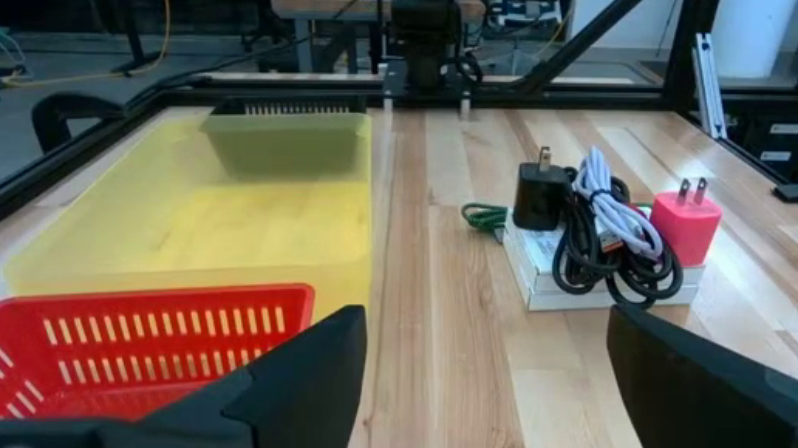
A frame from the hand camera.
Input: Is the right half of the image free of the part of the yellow bin seen at x=228, y=206? Return JSON.
Output: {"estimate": "yes"}
Input: If this photo were printed on thin paper and viewed from the printed side, on which side would the red plug seen at x=684, y=218 be: left or right? Return JSON.
Output: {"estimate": "right"}
Input: Which way, left or right, should the yellow bin seen at x=228, y=206 be pushed, as seen from the camera, to bring it to the middle of the picture? Return JSON.
Output: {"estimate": "right"}
